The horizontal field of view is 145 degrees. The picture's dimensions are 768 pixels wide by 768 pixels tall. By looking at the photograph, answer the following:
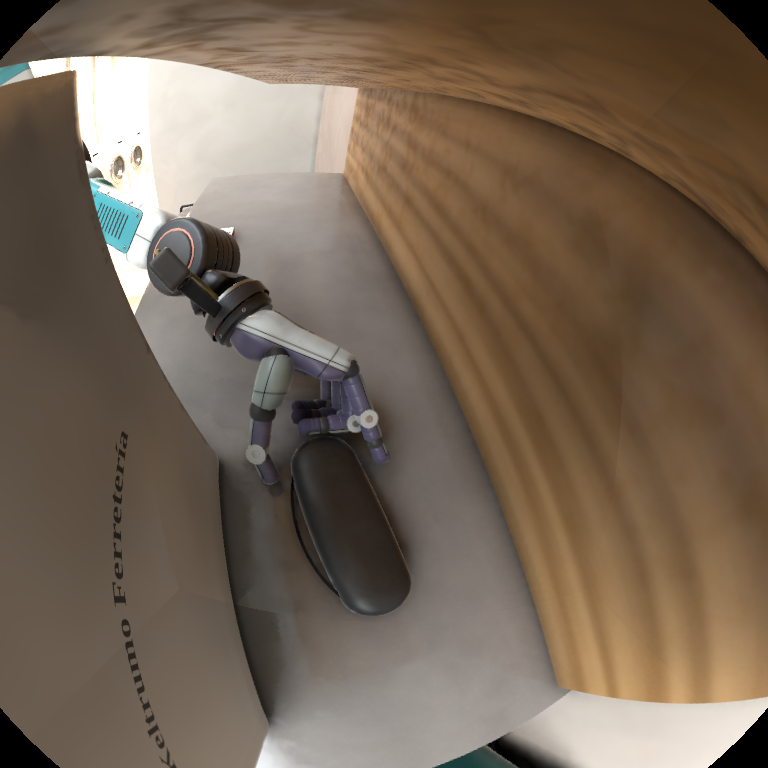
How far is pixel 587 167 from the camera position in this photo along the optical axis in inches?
5.25

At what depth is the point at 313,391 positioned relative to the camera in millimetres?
316

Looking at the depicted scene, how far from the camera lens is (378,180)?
20.06 inches

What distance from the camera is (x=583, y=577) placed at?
0.548 ft

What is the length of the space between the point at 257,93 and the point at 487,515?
2376 millimetres

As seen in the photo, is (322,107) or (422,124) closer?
(422,124)

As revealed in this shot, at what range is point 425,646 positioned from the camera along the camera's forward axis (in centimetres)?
18.6

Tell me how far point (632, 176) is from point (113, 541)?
30.9cm

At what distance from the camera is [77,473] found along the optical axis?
59 millimetres

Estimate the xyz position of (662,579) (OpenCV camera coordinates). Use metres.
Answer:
(0.174, 0.122, 0.102)

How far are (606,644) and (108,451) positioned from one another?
337 mm

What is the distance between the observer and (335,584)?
0.187 meters

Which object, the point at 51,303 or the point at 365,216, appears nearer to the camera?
the point at 51,303

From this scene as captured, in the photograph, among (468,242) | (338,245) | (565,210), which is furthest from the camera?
(338,245)

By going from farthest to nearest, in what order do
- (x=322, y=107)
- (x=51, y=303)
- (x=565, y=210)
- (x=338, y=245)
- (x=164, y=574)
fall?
(x=322, y=107)
(x=338, y=245)
(x=565, y=210)
(x=164, y=574)
(x=51, y=303)

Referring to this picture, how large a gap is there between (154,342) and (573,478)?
18.43 inches

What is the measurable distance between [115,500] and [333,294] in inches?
15.00

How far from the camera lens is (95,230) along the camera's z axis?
0.067m

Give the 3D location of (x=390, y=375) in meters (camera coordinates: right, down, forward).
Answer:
(0.007, -0.010, 0.349)

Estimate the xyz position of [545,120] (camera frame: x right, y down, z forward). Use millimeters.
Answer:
(123, -201, 145)

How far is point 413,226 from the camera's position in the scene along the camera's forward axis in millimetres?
399

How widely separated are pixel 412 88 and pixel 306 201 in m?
0.415

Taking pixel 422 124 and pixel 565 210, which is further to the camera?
pixel 422 124
